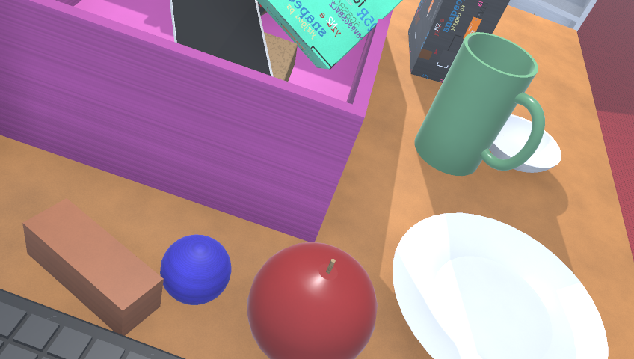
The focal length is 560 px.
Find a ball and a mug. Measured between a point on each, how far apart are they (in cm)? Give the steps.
Ball: at (195, 269), depth: about 32.1 cm
Mug: at (480, 107), depth: about 46.0 cm
Offset in the image plane: about 23.4 cm
Depth offset = 46.0 - 32.1 = 13.9 cm
Total distance = sqrt(offset in the image plane^2 + depth offset^2) = sqrt(23.4^2 + 13.9^2) = 27.2 cm
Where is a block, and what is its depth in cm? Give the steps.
Pixel: (93, 266)
Opposite edges: (37, 214), (149, 314)
Span in pixels = sqrt((149 - 37)^2 + (314 - 214)^2) = 150 px
Actual span: about 8.9 cm
Distance = focal length * actual span / span in pixels = 560 * 8.9 / 150 = 33.2 cm
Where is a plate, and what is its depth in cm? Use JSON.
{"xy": [492, 293], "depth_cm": 41.5}
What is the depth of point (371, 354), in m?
0.356
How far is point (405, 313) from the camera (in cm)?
36.8
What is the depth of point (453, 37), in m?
0.589
